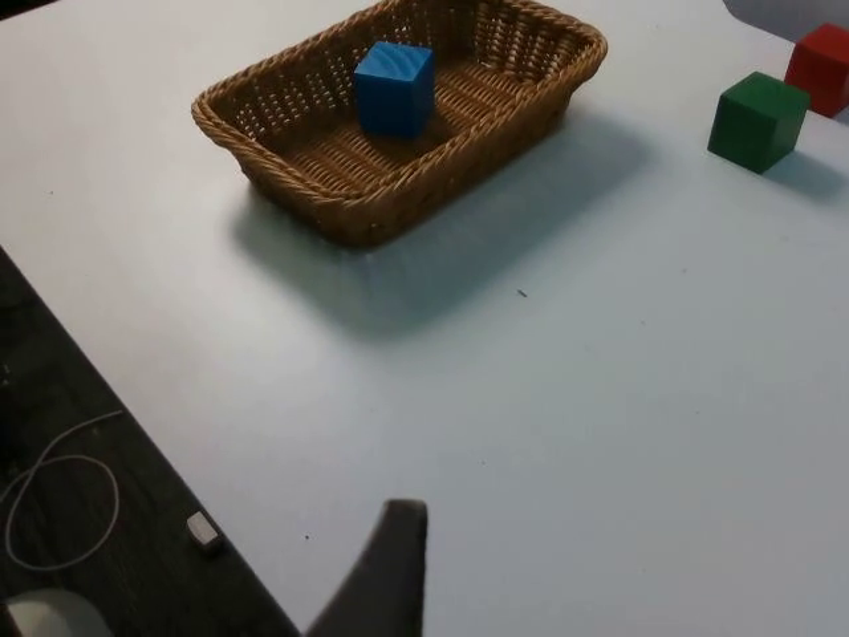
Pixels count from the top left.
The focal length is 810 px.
The cube is roughly 6.5 cm across.
distance from the basket at (333, 205) to the cube at (394, 89) is roughly 15.6 cm
The basket lies at roughly 52.7 cm from the camera.
